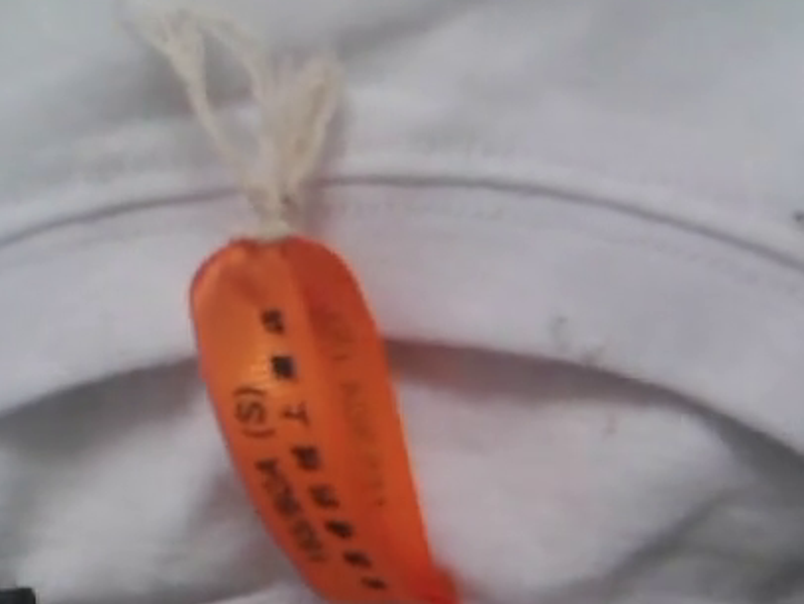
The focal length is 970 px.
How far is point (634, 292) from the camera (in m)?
0.106
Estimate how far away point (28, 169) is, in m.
0.105
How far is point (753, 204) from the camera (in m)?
0.104
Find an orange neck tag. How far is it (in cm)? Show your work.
Location: (294, 367)
Edge pixels: (224, 21), (355, 602)
Size in the image = √((355 - 224)² + (602 - 21)²) = 596 px
True size ≈ 6.4 cm
Depth = focal length · true size / size in the image = 970 · 6.4 / 596 = 10.4 cm
